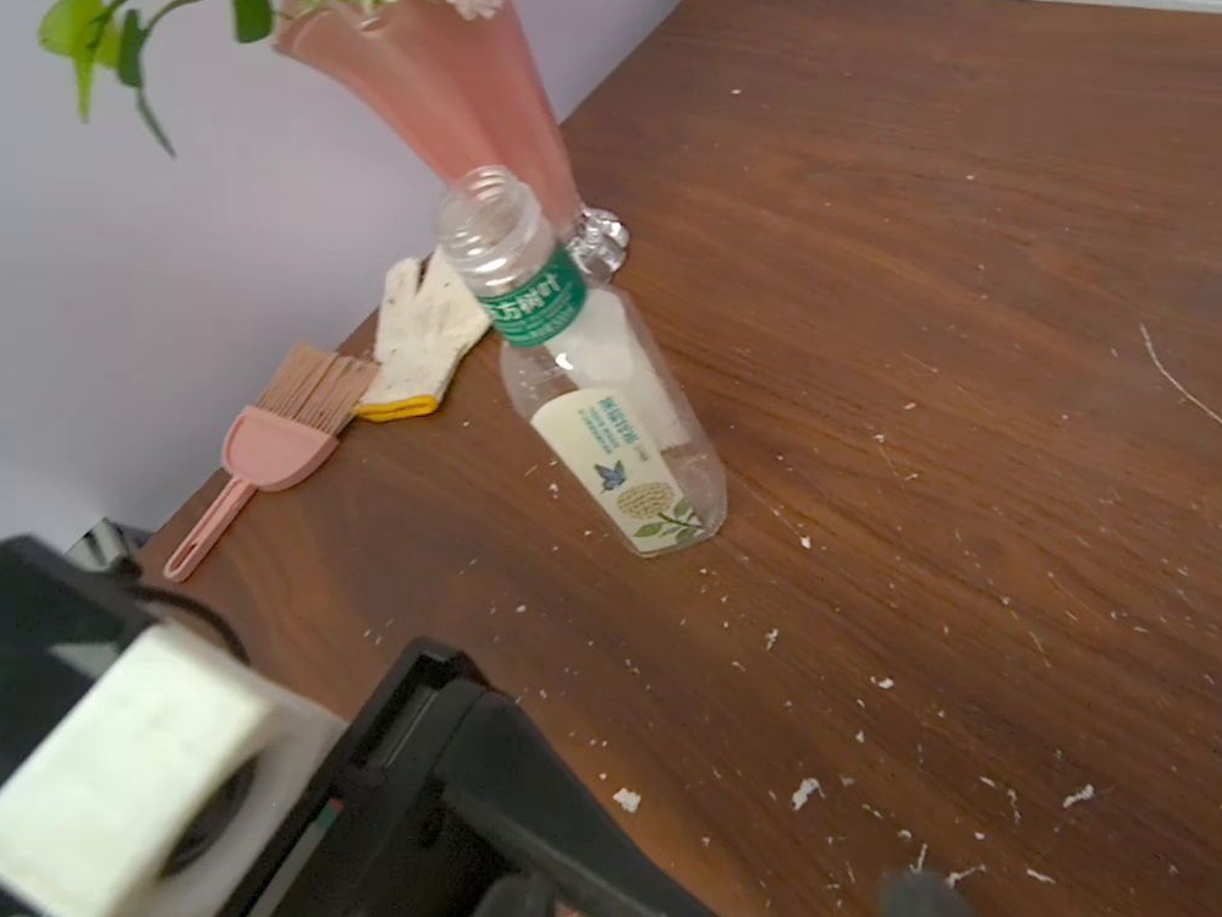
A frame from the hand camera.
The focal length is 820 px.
> Does the bottle fit in 11 cm of space side to side? Return a boolean.
True
> I'd like the distance from the camera to the bottle. In cm, please. Leave out the unit.
34.8
> What distance separates the pink brush at (x=287, y=430) from the bottle at (x=588, y=379) in cm? Leave out the unit.
36.8
> I'm trying to figure out if the pink vase or the pink brush is closer to the camera. Which?
pink vase
> The bottle, length end to end in cm? Leave out the unit.
20.2
